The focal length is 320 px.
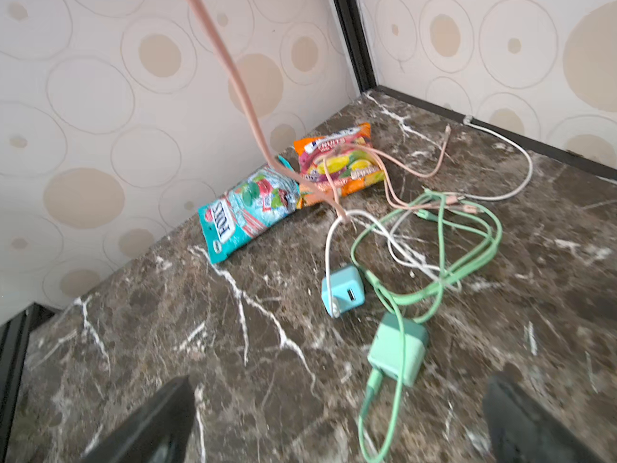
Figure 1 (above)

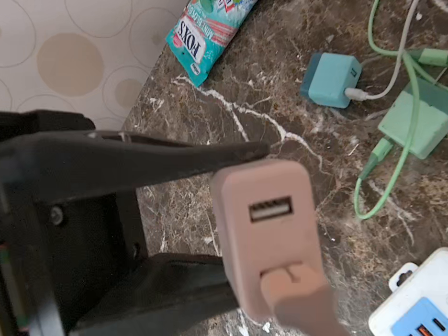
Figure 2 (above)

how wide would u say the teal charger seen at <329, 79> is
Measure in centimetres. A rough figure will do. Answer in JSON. {"answer_cm": 5}
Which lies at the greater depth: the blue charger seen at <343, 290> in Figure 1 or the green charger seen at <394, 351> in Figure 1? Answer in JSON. {"answer": "blue charger"}
